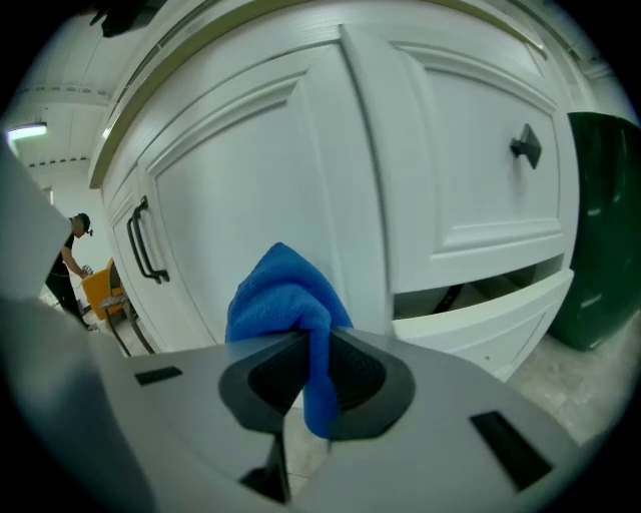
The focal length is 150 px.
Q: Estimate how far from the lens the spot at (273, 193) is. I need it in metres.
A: About 0.110 m.
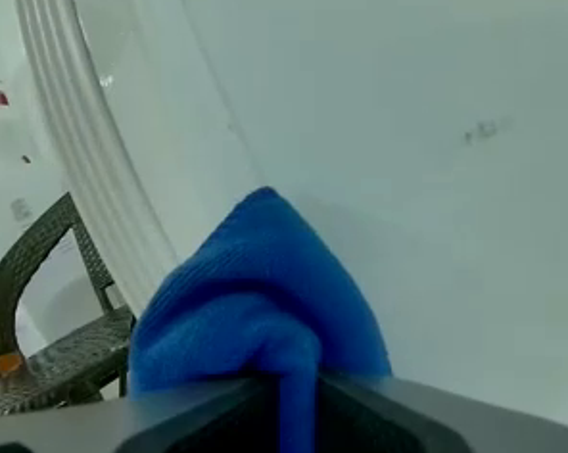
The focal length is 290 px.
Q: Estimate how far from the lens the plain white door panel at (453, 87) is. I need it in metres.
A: About 0.076 m.
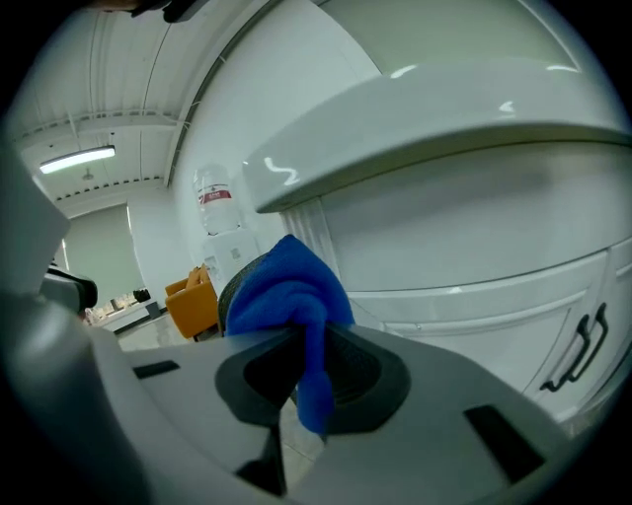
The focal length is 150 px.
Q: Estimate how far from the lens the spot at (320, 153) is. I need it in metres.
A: About 0.076 m.
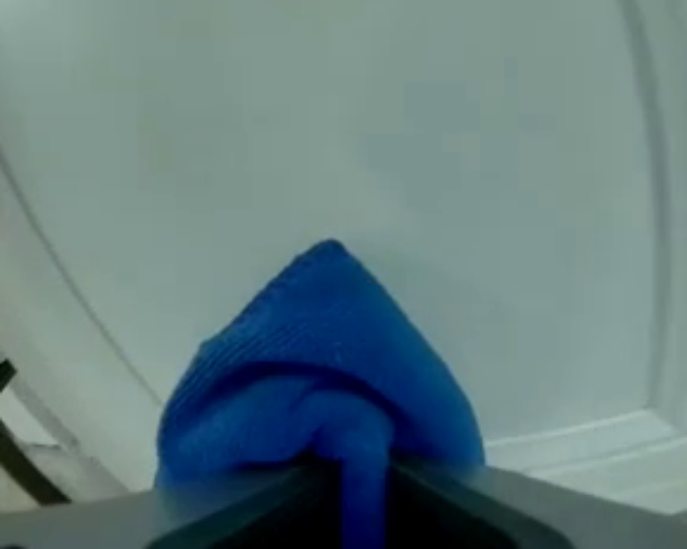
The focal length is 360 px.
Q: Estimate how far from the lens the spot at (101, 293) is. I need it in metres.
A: About 0.122 m.
